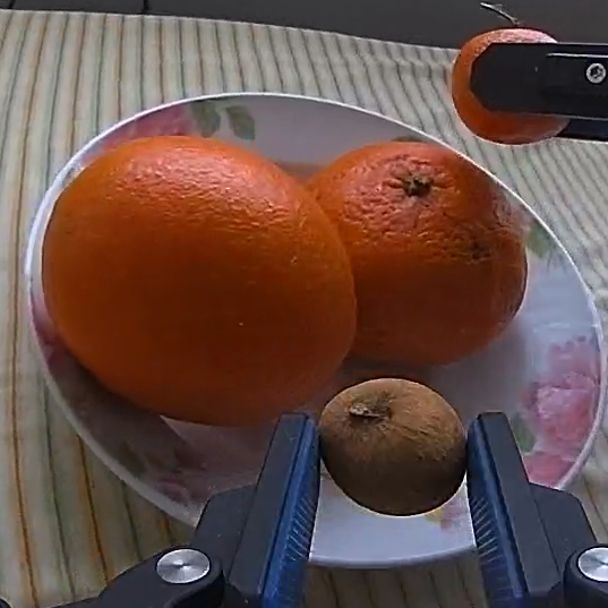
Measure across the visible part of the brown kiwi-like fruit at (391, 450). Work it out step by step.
True size ≈ 2.4 cm
Edge pixels: (391, 378), (391, 515)
Size in pixels = 515 - 378 = 137 px
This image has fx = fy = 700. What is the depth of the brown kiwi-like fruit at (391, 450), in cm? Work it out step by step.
Distance = focal length × true size / size in pixels = 700 × 2.4 / 137 = 12.3 cm
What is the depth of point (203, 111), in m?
0.239
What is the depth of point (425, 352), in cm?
19.2
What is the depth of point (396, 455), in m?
0.113
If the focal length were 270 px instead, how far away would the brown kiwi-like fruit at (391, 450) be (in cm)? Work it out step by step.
Distance = focal length × true size / size in pixels = 270 × 2.4 / 137 = 4.7 cm
